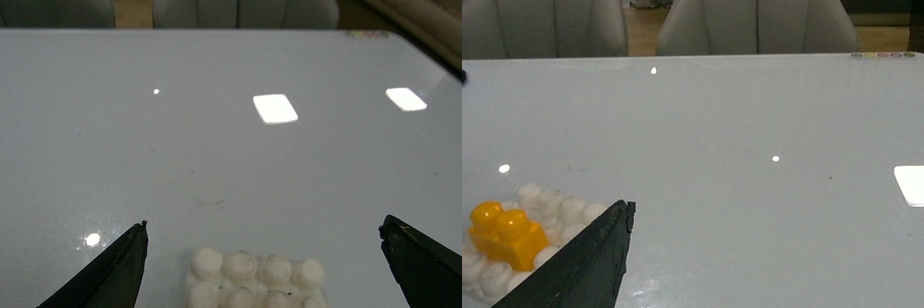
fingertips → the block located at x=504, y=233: 0.36 m
